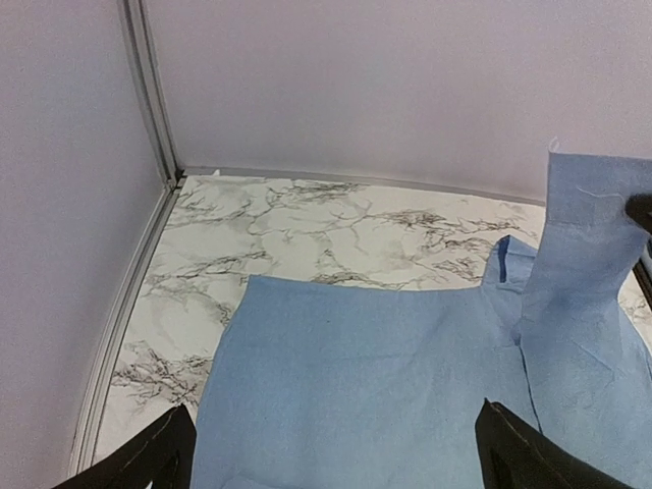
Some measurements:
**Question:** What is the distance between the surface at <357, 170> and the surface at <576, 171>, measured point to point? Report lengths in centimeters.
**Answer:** It's about 40.9 centimeters.

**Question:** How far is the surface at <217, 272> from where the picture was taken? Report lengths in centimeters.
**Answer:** The depth is 43.6 centimeters.

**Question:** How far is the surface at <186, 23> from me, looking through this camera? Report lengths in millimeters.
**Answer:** The camera is 383 millimeters from the surface at <186, 23>.

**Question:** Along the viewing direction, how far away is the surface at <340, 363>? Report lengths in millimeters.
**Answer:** Estimated at 372 millimeters.

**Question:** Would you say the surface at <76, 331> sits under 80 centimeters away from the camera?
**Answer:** Yes.

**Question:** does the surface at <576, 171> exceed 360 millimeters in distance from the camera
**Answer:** No.

